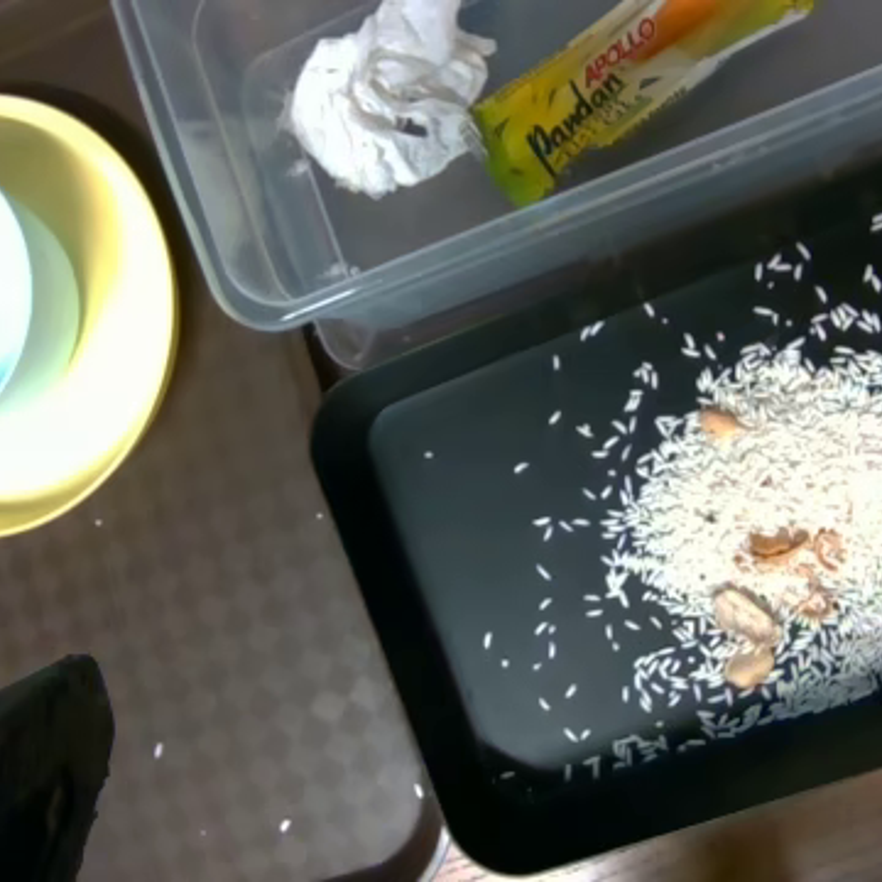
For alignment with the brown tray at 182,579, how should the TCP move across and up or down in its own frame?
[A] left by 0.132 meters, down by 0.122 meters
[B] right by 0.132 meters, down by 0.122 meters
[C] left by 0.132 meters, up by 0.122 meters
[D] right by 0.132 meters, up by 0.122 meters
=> A
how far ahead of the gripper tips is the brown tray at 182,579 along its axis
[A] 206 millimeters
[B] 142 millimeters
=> A
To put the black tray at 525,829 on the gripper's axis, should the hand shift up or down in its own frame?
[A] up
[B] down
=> B
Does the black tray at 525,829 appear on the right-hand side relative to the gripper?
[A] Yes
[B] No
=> A
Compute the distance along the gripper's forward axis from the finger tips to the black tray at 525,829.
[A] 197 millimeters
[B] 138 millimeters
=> B
